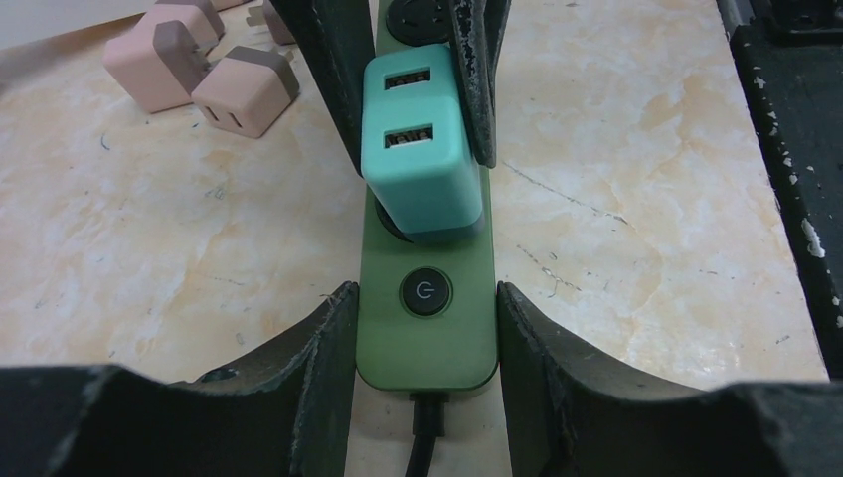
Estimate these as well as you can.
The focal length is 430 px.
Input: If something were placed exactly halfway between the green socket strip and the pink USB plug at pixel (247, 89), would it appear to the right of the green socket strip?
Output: No.
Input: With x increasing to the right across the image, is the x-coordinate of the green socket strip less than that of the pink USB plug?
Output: No.
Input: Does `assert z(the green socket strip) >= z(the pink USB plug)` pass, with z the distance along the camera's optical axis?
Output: No.
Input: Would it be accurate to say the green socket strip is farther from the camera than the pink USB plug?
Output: No.
